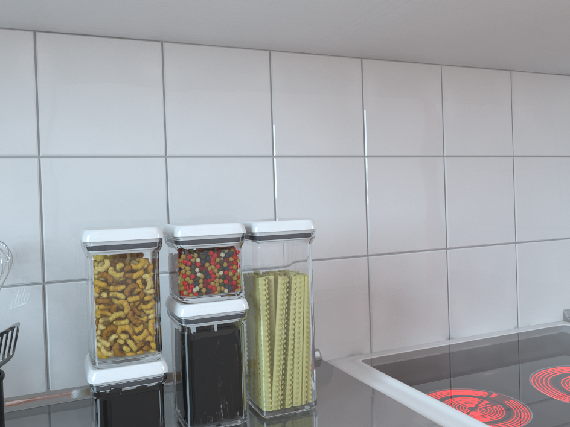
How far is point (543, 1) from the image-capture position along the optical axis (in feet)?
2.43

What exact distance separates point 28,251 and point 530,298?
1.01 metres

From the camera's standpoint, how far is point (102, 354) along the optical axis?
2.03 ft

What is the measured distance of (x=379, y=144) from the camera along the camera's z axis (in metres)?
1.02

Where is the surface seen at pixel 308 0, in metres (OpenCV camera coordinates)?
(0.03, -0.28, 0.70)

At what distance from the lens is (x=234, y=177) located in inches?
35.5

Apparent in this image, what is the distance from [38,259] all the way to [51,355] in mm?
145

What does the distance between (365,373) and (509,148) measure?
0.60 m

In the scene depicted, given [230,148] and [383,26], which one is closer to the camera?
[383,26]

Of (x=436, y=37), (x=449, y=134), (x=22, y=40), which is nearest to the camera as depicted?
(x=22, y=40)

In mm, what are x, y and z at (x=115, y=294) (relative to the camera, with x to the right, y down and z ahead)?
(-199, 94, 624)

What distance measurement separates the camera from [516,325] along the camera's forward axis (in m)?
1.17

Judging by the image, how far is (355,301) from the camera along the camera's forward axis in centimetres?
100

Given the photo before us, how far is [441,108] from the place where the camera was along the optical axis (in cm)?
108

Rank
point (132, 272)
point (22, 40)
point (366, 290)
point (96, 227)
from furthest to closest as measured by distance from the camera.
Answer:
point (366, 290) → point (22, 40) → point (96, 227) → point (132, 272)

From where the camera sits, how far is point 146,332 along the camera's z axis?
2.10 ft

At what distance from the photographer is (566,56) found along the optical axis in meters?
1.06

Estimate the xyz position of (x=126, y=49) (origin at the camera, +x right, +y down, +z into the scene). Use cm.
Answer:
(-25, -26, 83)

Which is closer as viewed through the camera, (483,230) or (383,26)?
(383,26)

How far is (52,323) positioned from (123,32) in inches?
17.7

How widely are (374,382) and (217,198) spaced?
0.39 metres

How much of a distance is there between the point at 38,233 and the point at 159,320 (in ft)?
0.88

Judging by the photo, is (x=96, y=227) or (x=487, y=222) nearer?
(x=96, y=227)
